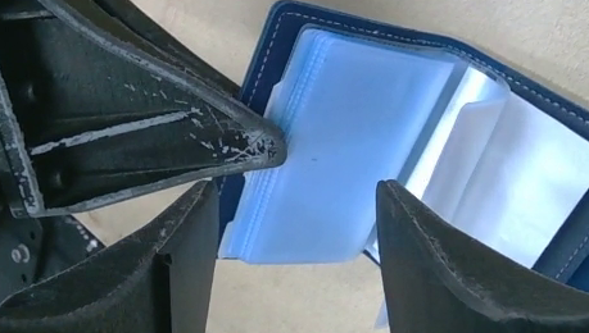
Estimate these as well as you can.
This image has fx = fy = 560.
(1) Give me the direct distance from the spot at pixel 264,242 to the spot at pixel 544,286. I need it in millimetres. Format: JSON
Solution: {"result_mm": 139}
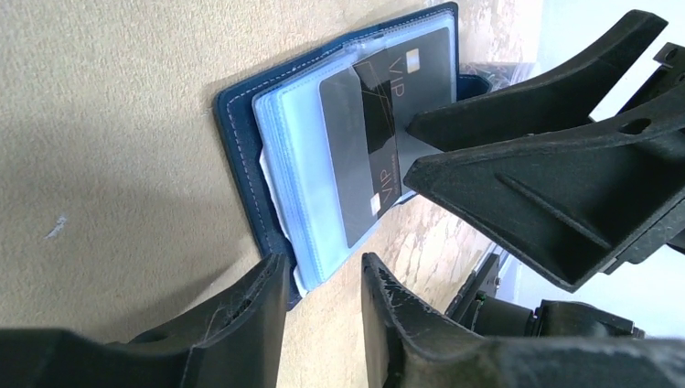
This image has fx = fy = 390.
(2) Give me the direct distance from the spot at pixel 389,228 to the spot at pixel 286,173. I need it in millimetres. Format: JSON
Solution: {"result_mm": 123}
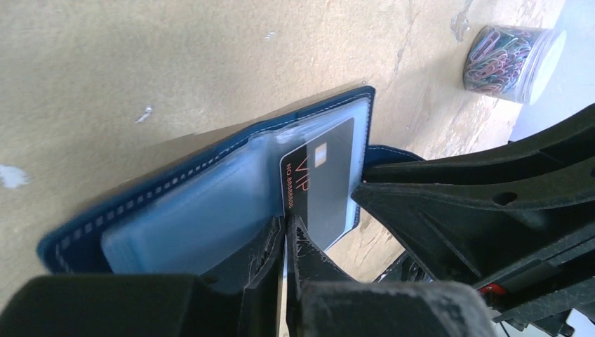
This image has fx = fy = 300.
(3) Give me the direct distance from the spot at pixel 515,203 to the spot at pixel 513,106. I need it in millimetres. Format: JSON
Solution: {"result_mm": 438}
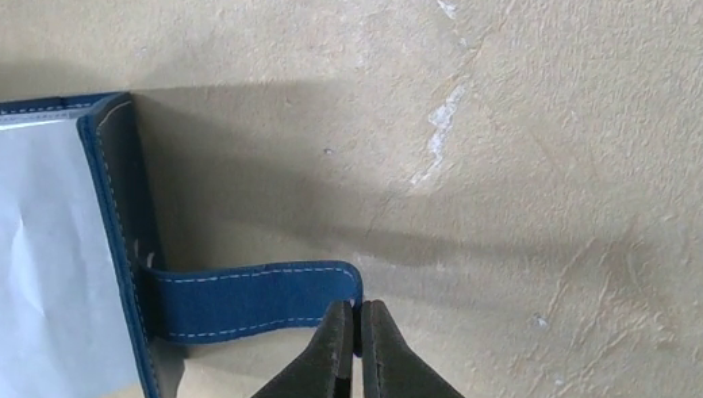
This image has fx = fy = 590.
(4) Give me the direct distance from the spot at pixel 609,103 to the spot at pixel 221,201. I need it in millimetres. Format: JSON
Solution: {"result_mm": 122}
